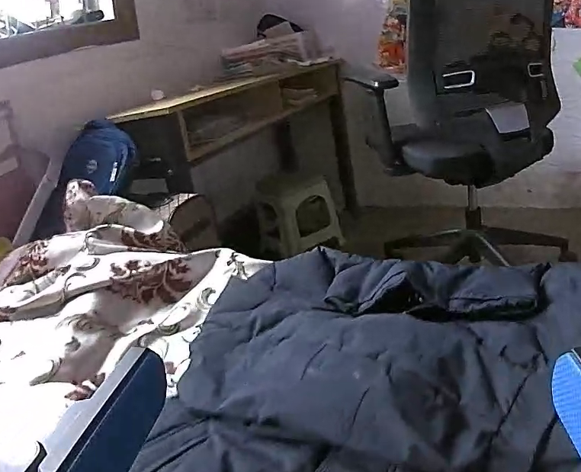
Which sits further from the lens, pixel (244,377) or pixel (106,290)?
=> pixel (106,290)
Pixel (569,387) or pixel (486,312), farther from camera?
=> pixel (486,312)
Please compute the straight-line distance between pixel (244,377) and pixel (531,136). Measure in centimeters. A rough figure will do.
=> approx. 101 centimetres
Given pixel (63,43) and pixel (268,24), return the one farther from the camera.
=> pixel (268,24)
Can you tell how far pixel (531,136) is from the camera (centimeters)? A rough figure will do.
=> approx. 109 centimetres
Find the distance between pixel (106,290) and pixel (486,312). Measure in centimeters. A rough figure will do.
=> approx. 55 centimetres
